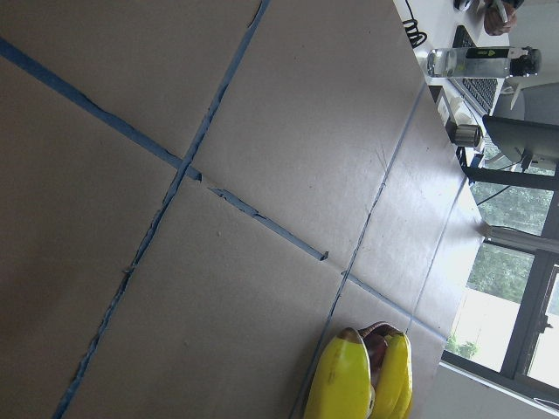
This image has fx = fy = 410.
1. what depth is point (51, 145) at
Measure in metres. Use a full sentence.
From the lens, point (51, 145) is about 0.301 metres away.
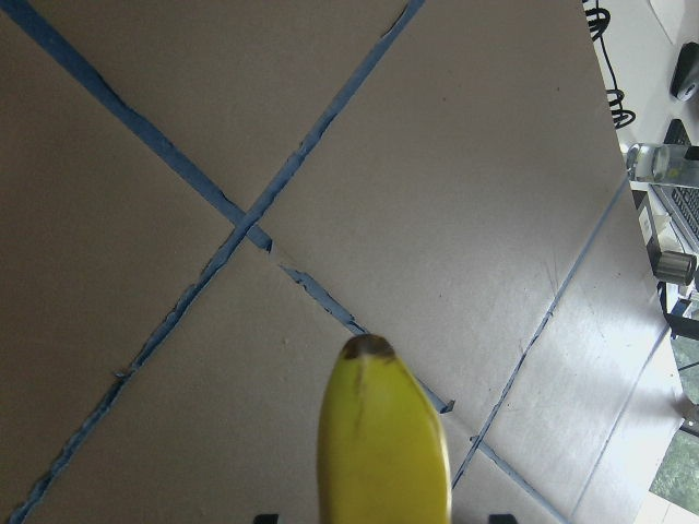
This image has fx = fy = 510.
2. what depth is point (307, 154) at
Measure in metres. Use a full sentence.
From the lens, point (307, 154) is about 0.330 metres away.
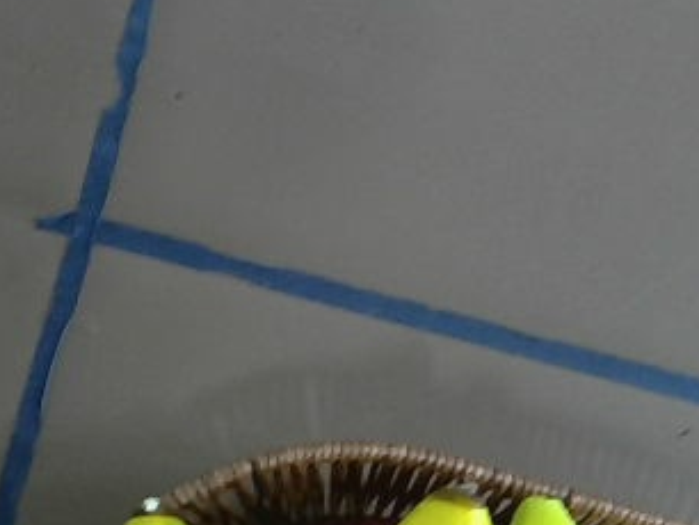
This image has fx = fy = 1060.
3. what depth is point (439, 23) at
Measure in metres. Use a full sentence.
From the lens, point (439, 23) is about 0.409 metres away.
